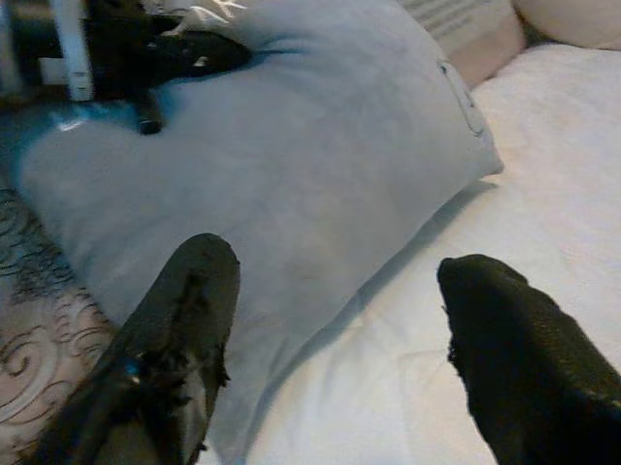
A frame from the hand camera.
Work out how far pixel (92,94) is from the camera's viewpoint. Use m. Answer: 0.240 m
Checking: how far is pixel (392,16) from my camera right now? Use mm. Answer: 316 mm
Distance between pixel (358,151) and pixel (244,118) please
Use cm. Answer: 8.2 cm
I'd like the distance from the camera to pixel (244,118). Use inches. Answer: 10.0 in
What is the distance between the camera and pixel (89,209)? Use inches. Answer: 9.1 in
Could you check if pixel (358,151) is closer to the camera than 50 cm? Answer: yes
